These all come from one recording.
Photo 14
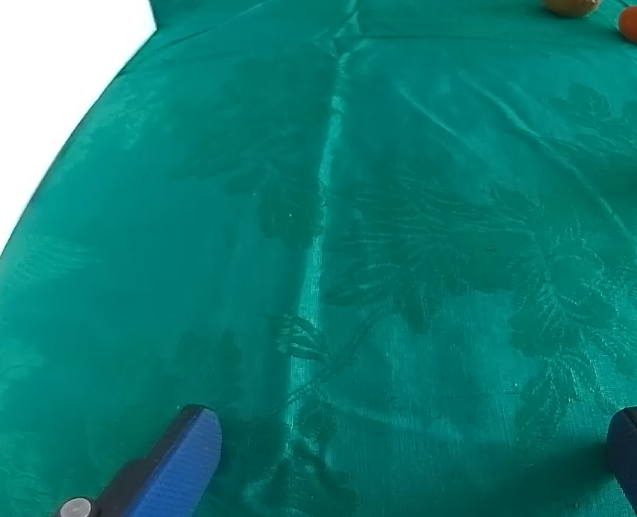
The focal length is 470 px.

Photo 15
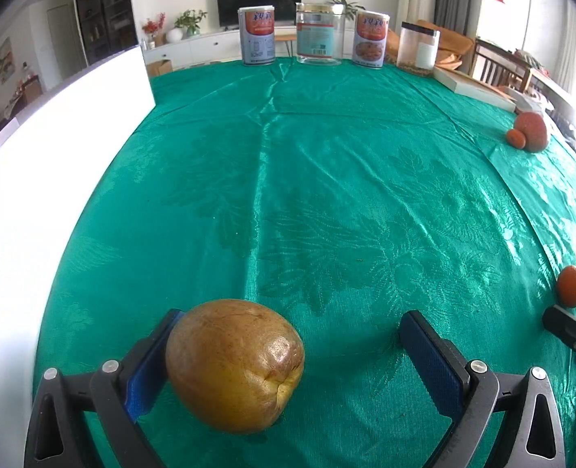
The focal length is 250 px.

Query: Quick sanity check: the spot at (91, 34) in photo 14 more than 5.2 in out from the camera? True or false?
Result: true
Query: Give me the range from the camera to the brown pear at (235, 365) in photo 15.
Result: 2.4 in
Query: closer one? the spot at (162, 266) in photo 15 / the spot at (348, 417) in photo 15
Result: the spot at (348, 417) in photo 15
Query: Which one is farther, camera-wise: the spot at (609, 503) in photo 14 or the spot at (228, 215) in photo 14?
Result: the spot at (228, 215) in photo 14
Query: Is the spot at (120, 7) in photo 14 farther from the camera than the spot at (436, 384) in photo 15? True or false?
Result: true
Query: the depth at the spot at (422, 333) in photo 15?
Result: 3.3 in
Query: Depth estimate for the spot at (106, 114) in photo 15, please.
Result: 7.5 in
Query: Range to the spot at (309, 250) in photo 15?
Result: 5.4 in
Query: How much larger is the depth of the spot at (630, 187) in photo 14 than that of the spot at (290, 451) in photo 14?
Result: 1.6 in
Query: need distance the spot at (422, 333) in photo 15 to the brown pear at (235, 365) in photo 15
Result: 2.8 in
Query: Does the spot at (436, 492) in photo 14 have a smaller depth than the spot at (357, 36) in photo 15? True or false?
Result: true
